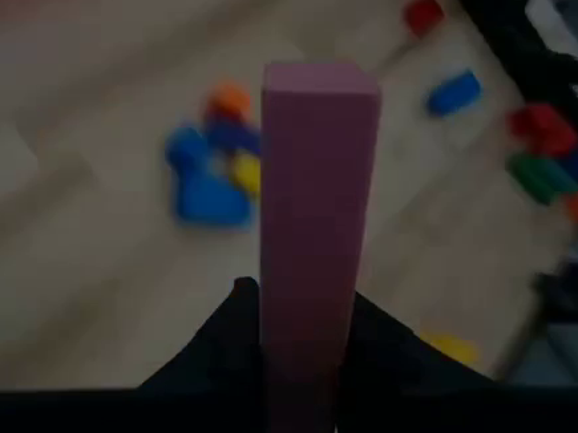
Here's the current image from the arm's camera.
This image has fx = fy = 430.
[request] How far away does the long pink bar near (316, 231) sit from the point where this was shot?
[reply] 62 millimeters
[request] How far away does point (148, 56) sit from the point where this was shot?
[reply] 359 millimeters
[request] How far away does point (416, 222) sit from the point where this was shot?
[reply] 469 millimeters
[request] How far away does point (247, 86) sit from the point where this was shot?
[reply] 401 millimeters
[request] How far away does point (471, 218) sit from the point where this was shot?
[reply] 511 millimeters
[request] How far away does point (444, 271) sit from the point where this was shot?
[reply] 475 millimeters
